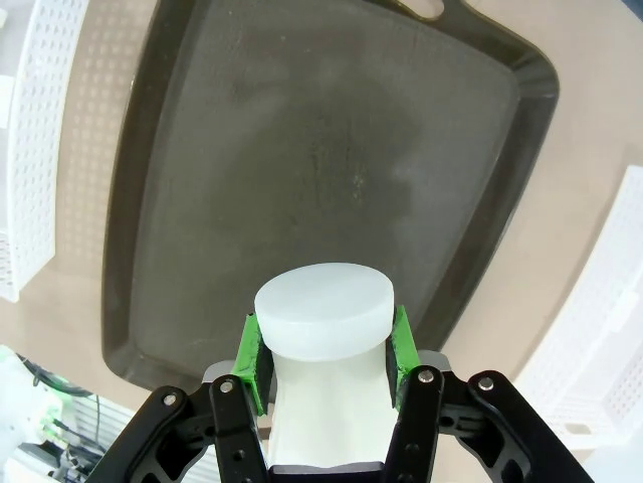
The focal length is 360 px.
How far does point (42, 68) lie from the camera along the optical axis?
18.0 centimetres

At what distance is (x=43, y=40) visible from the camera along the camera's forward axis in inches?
6.53

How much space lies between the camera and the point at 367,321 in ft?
0.392

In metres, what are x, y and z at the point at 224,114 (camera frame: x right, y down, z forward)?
(-0.069, -0.096, 0.239)

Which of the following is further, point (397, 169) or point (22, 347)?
point (22, 347)

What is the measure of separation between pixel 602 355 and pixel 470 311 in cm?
22.0

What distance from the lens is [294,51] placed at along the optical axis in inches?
8.78

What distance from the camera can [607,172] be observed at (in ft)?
0.840

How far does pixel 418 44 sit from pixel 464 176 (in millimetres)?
103

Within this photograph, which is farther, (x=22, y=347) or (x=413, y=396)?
(x=22, y=347)

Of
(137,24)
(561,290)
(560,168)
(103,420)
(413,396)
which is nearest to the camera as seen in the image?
(413,396)

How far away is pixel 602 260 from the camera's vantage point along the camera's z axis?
0.940ft

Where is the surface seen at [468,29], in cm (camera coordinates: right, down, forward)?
(10.1, -15.2, 20.5)

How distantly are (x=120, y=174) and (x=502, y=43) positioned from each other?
0.947ft

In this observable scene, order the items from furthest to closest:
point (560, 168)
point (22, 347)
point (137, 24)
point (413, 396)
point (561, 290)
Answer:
1. point (22, 347)
2. point (561, 290)
3. point (560, 168)
4. point (137, 24)
5. point (413, 396)

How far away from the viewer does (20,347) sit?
0.331m

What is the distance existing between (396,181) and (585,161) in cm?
17.7

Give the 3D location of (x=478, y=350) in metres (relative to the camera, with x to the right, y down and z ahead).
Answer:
(0.152, 0.097, 0.325)

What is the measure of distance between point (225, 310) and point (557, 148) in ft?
1.020

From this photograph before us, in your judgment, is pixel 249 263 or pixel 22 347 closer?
pixel 249 263

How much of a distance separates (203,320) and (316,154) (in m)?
0.171

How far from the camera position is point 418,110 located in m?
0.239

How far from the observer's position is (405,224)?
272mm
